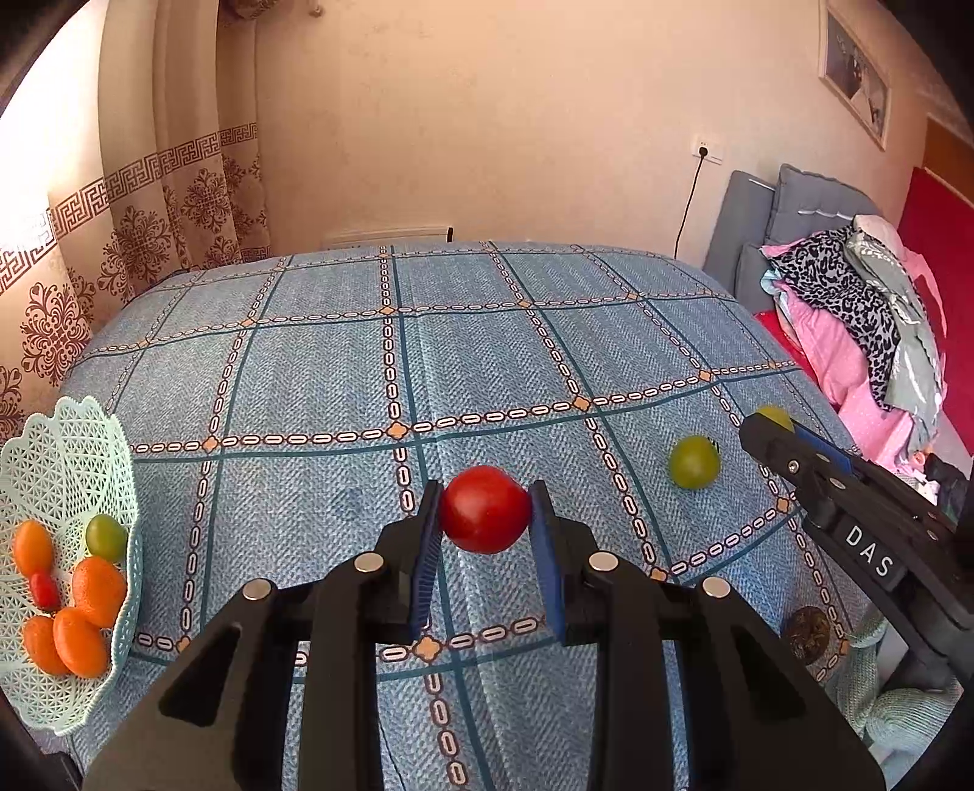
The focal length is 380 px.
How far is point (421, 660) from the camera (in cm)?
13.9
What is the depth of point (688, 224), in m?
1.24
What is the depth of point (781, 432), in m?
0.12
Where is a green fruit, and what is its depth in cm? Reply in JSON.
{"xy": [694, 460], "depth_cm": 20.3}
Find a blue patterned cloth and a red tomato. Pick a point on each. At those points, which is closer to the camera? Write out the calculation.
Blue patterned cloth: at (289, 402), depth ≈ 22.9 cm
Red tomato: at (485, 509), depth ≈ 10.6 cm
Comparison: 10.6 < 22.9
Answer: red tomato
